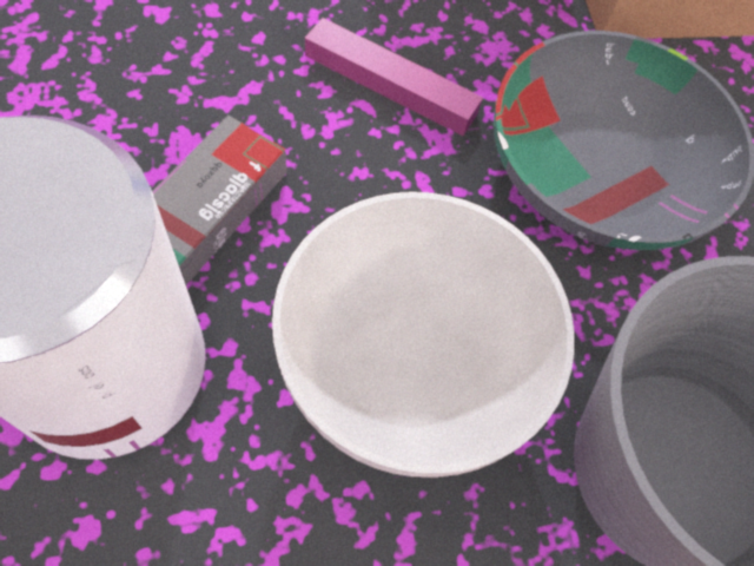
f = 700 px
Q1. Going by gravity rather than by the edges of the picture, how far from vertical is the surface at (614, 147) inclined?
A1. 90 degrees

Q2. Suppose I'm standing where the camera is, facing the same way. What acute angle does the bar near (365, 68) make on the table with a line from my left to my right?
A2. 30 degrees

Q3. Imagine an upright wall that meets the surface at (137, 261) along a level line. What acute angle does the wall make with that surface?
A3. 44 degrees

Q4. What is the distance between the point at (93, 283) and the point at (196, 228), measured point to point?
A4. 5 inches

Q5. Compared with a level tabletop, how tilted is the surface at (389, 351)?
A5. 0 degrees

